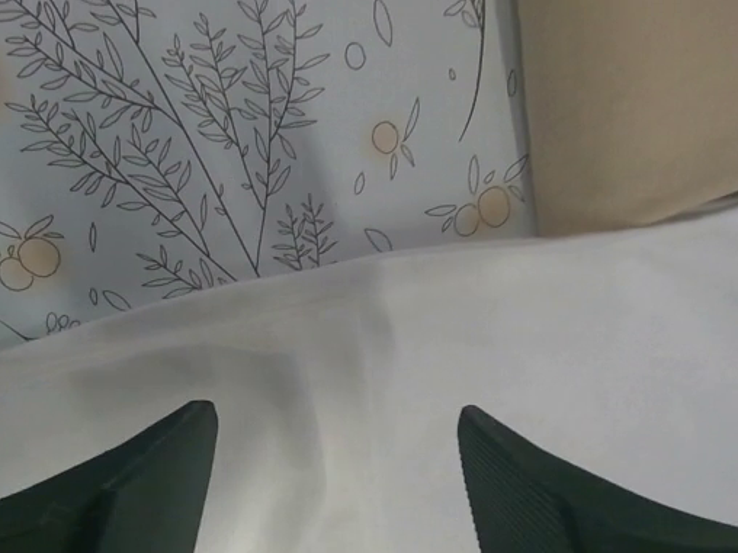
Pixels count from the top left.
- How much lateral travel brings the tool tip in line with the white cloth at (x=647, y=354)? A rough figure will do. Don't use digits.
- Right by five inches.
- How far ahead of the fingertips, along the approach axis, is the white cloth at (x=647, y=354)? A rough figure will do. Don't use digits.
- Two inches.
